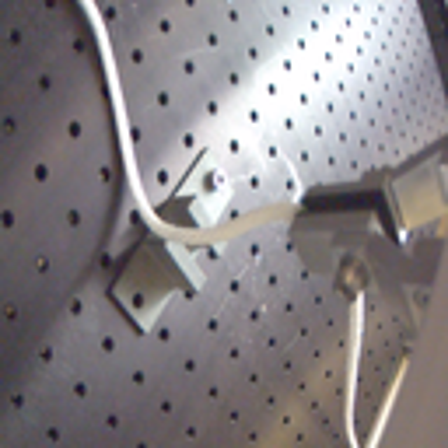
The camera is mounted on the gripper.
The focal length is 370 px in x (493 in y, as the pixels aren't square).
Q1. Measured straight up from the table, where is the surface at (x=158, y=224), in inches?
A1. 0.8

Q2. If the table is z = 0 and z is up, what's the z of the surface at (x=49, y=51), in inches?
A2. 0.0

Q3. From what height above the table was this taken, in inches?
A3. 7.6

